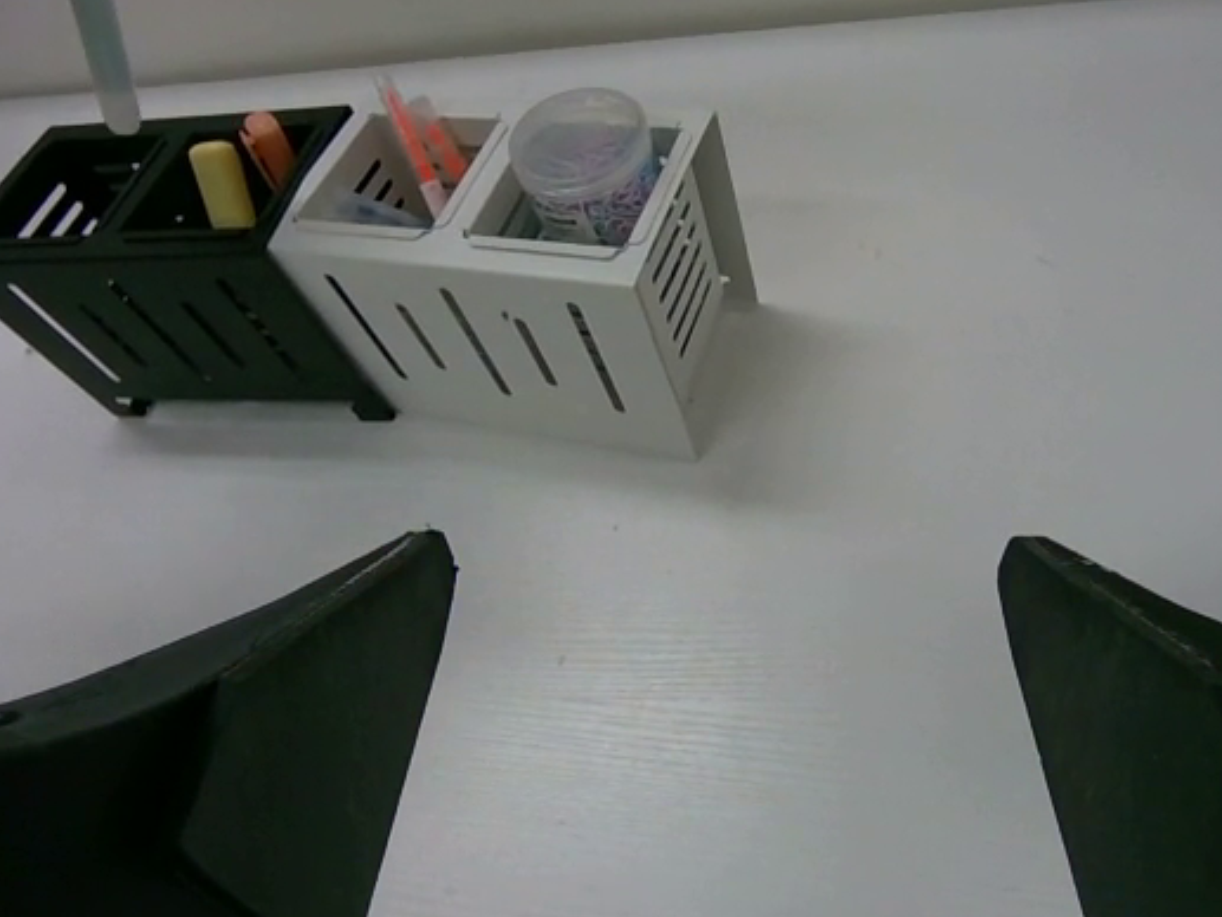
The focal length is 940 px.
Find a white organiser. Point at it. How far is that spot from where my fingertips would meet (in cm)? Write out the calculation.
Where the fingertips would meet: pixel (720, 554), depth ≈ 14.9 cm
White organiser: pixel (495, 327), depth ≈ 41.1 cm
Ahead = object depth − fingertip depth = 41.1 − 14.9 = 26.2 cm
Right of the fingertips ≈ -9.9 cm
Down from the fingertips ≈ -6.3 cm
Distance = √(ahead² + right² + down²) = √(26.2² + (-9.9)² + (-6.3)²) = 28.7 cm
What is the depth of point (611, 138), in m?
0.38
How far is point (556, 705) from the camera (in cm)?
39.8
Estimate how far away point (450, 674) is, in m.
0.41
